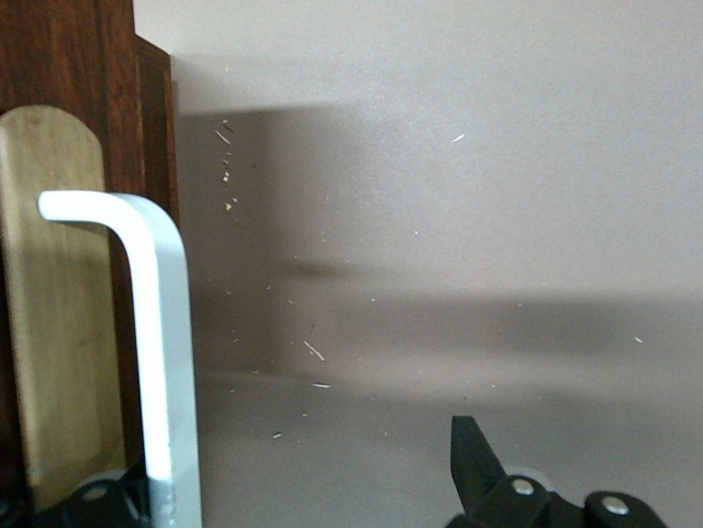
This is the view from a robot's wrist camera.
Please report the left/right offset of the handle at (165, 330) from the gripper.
left by 3.9 cm
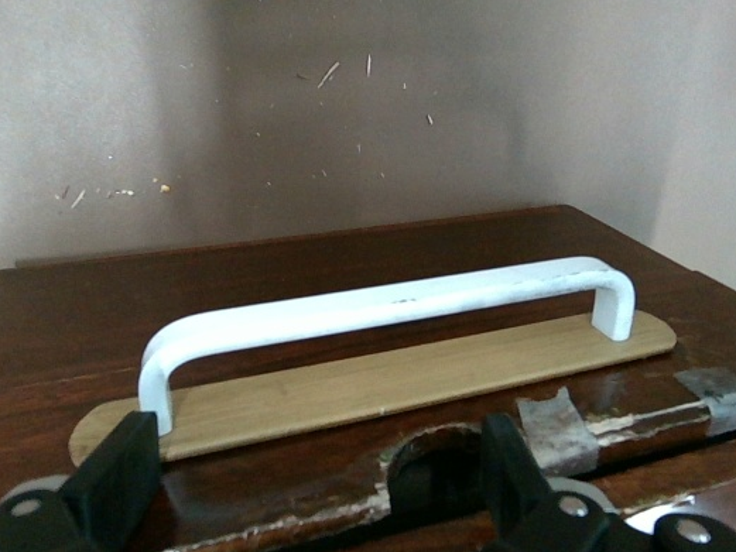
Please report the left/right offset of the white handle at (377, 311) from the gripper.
right by 1.7 cm
